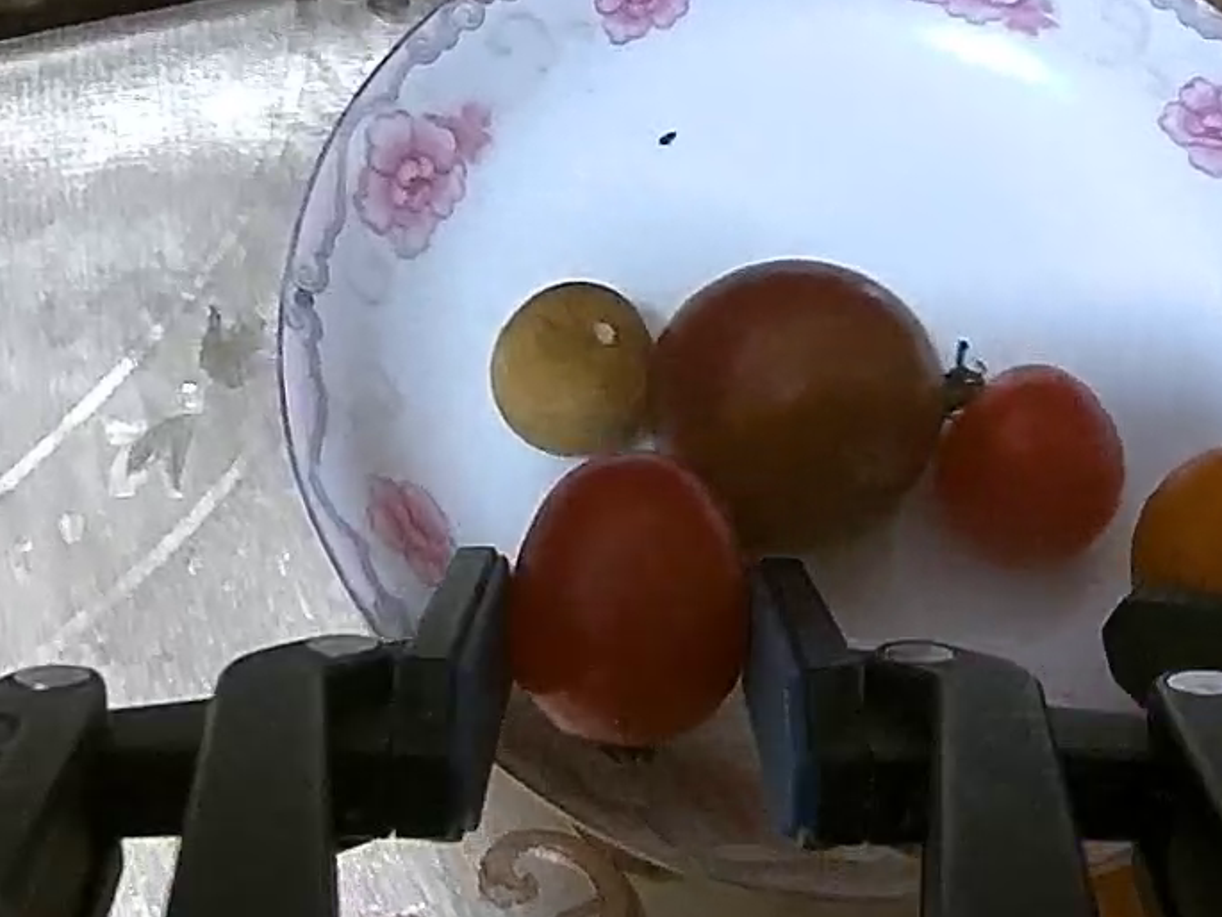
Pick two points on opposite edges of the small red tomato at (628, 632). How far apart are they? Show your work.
Physical size ≈ 3.3 cm
Opposite edges: (628, 454), (628, 744)
Size in the image = 744 − 454 = 290 px
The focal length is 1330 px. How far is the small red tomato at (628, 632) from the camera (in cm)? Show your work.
Distance from the camera = focal length × physical size / size in the image = 1330 × 3.3 / 290 = 15.1 cm
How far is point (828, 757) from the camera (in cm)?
10.2
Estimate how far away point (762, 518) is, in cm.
18.4
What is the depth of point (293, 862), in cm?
7.2
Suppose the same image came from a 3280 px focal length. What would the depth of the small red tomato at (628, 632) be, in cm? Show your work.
Distance from the camera = focal length × physical size / size in the image = 3280 × 3.3 / 290 = 37.3 cm
